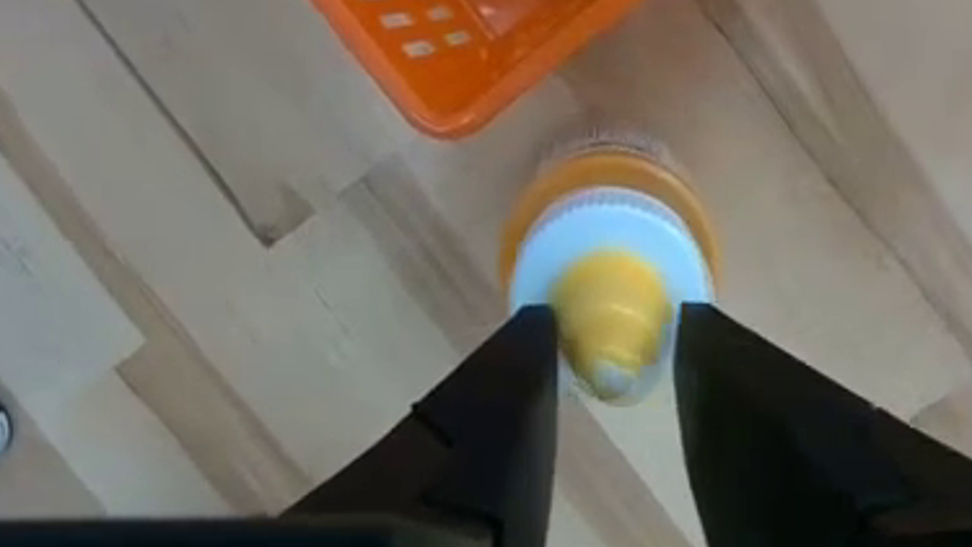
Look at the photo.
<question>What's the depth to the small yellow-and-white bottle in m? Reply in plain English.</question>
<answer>Its depth is about 0.110 m.</answer>
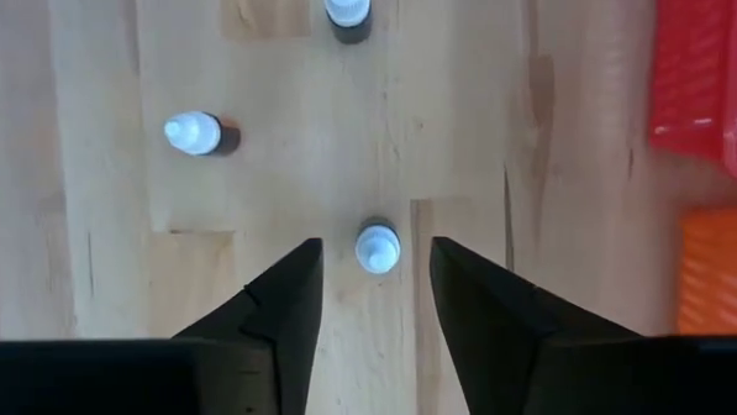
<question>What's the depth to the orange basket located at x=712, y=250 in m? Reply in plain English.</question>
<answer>Its depth is about 0.157 m.</answer>
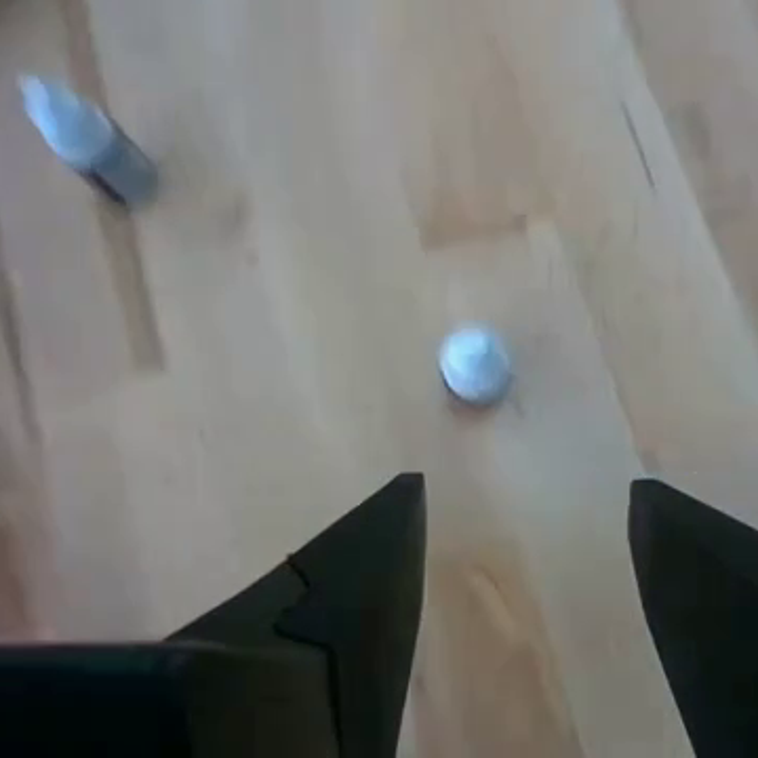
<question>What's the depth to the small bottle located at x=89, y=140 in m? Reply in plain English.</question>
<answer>Its depth is about 0.191 m.</answer>
